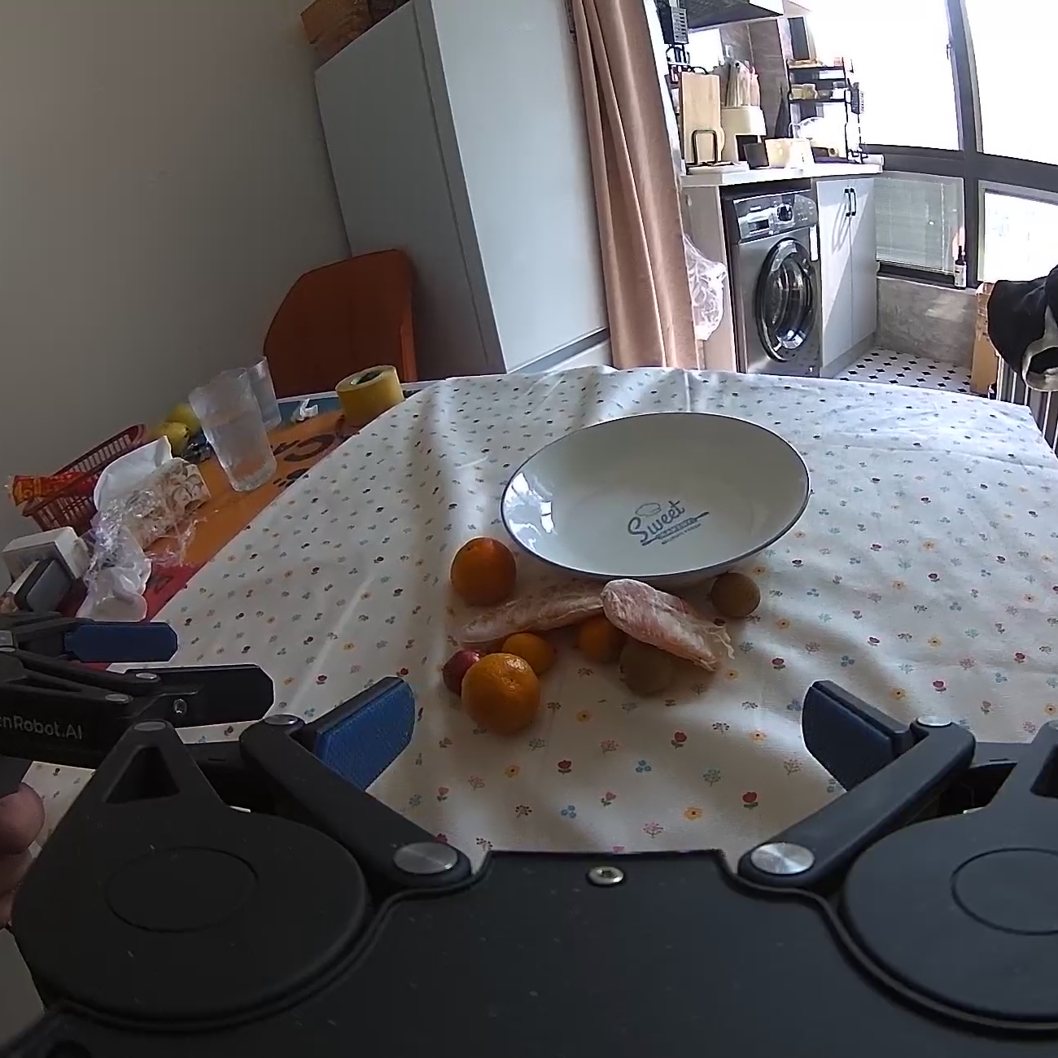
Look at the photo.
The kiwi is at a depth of 30cm.
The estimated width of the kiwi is 3cm.
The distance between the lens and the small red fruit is 31cm.
